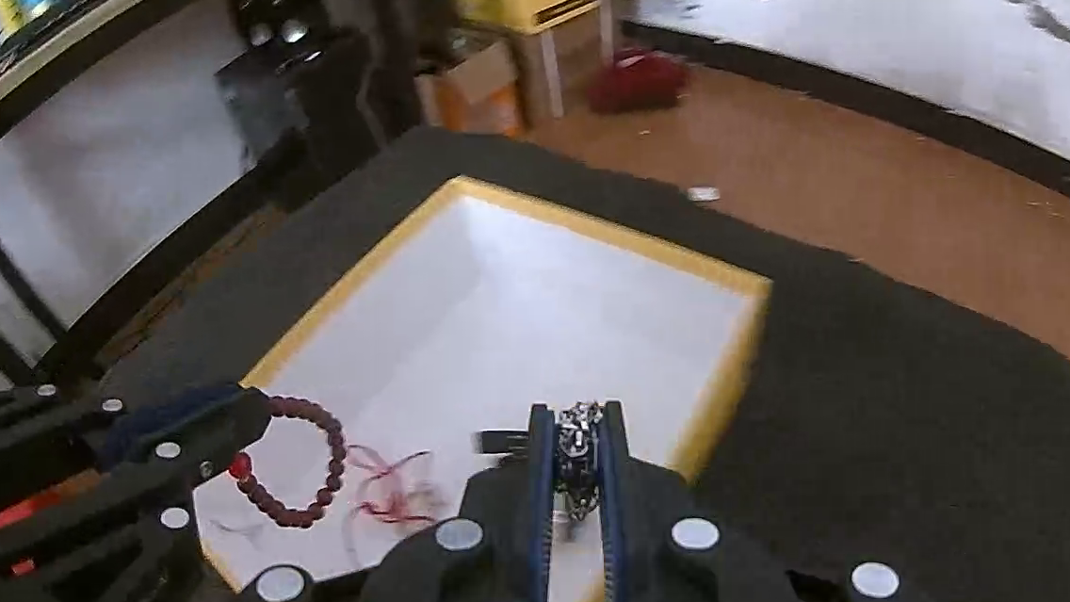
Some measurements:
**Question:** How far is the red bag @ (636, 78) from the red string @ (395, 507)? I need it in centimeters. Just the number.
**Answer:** 134.7

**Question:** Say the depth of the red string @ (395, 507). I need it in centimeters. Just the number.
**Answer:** 35.4

